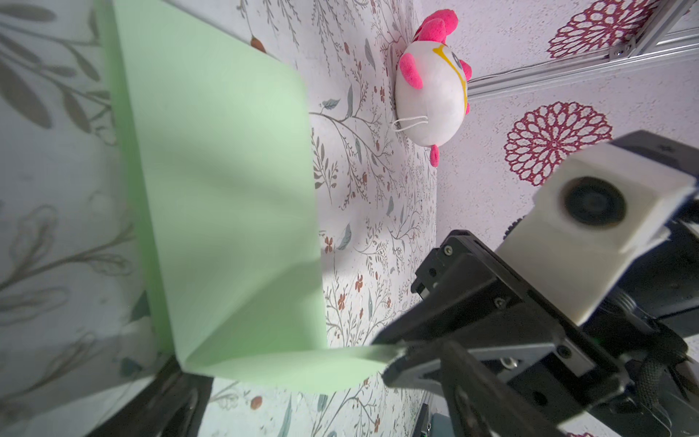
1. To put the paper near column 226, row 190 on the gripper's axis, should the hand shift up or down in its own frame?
up
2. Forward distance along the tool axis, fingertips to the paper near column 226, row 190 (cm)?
3.6 cm
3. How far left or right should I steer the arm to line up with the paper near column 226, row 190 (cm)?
4.2 cm to the left
